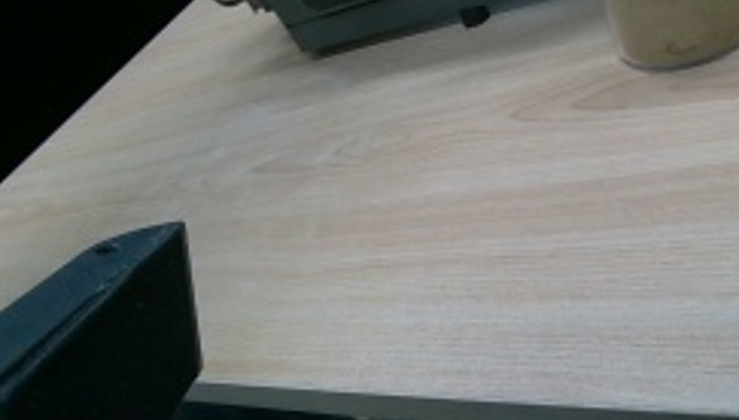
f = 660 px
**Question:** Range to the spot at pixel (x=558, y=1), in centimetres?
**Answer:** 40.4 centimetres.

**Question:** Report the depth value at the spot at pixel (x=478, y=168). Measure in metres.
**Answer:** 0.315 metres.

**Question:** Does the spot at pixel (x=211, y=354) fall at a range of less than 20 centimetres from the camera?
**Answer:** No.

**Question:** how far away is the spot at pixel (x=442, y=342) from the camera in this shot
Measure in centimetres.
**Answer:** 24.6 centimetres.

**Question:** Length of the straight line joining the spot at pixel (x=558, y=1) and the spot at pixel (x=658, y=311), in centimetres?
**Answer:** 25.8 centimetres.

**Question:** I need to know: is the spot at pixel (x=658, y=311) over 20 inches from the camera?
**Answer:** No.

